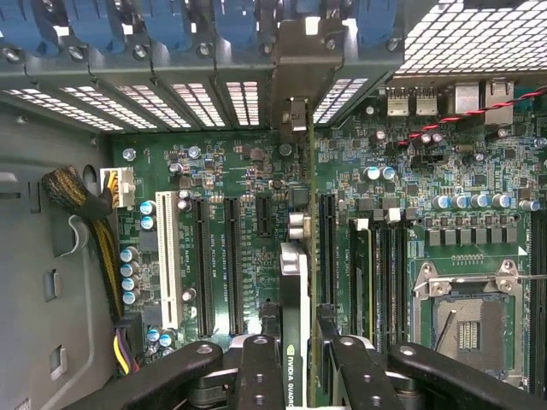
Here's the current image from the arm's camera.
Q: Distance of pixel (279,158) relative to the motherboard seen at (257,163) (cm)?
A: 1.4
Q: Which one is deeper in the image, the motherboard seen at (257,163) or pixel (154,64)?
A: motherboard seen at (257,163)
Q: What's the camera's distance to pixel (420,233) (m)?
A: 0.224
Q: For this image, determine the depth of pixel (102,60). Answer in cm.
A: 10.7
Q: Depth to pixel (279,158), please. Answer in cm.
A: 21.9
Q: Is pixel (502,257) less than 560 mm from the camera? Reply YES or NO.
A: YES
